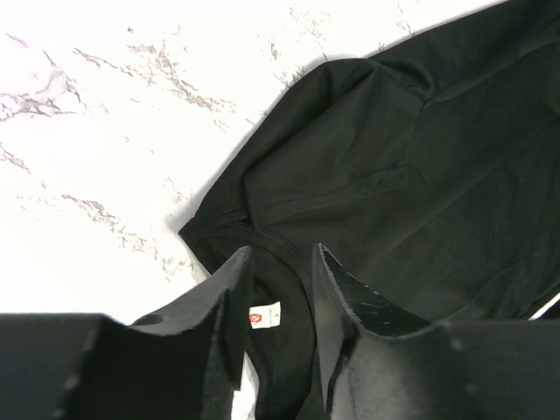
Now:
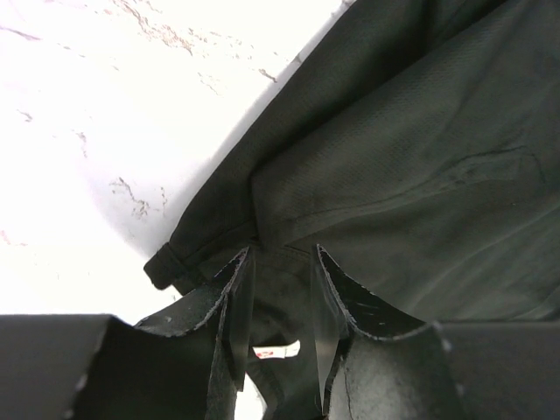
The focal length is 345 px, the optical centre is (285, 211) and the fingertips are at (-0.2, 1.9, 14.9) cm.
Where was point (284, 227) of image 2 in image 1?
[265, 212]
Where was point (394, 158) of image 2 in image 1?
[325, 167]
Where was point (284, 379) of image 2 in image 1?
[271, 351]
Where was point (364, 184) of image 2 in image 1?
[310, 182]
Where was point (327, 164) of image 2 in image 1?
[286, 169]
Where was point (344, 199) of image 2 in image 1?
[299, 193]
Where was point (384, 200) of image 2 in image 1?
[325, 195]
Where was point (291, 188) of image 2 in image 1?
[267, 185]
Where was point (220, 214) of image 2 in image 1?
[224, 201]
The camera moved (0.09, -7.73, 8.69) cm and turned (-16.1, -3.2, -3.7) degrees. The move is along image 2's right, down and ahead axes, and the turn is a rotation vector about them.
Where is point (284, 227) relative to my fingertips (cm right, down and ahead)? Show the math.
In image 1: (265, 212)
Lens distortion: small
Corrected for the turn = (265, 212) rotated by (16.1, 3.2, 3.7) degrees = (287, 112)
Shift in y = 112 - 227 = -115 px
Pixels from centre = 112 - 211 = -99 px
Depth = (focal length * move down - pixels from centre * move ahead) / shift = (345 * (-7.73) - (-99) * 8.69) / (-115) = (-2666.85 - (-860.31)) / (-115) = -1806.54 / (-115) = 15.7 cm
Right of the camera = (x - centre x) * depth / focal length = (284 - 285) * 15.7 / 345 = 0.0 cm
Down from the camera = (y - centre y) * depth / focal length = (227 - 211) * 15.7 / 345 = 0.7 cm
Offset = (right, down, depth) - fingertips = (0.0, 0.7, 15.7) - (-0.2, 1.9, 14.9) = (0.2, -1.2, 0.8) cm
Between the fingers? maybe
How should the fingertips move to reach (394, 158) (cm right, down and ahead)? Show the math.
In image 1: (325, 167)
Lens distortion: small
Corrected for the turn = (325, 167) rotated by (16.1, 3.2, 3.7) degrees = (355, 65)
Shift in y = 65 - 158 = -93 px
Pixels from centre = 65 - 211 = -146 px
Depth = (focal length * move down - pixels from centre * move ahead) / shift = (345 * (-7.73) - (-146) * 8.69) / (-93) = (-2666.85 - (-1268.74)) / (-93) = -1398.11 / (-93) = 15.0 cm
Right of the camera = (x - centre x) * depth / focal length = (394 - 285) * 15.0 / 345 = 4.7 cm
Down from the camera = (y - centre y) * depth / focal length = (158 - 211) * 15.0 / 345 = -2.3 cm
Offset = (right, down, depth) - fingertips = (4.7, -2.3, 15.0) - (-0.2, 1.9, 14.9) = (4.9, -4.2, 0.1) cm
Between the fingers? no
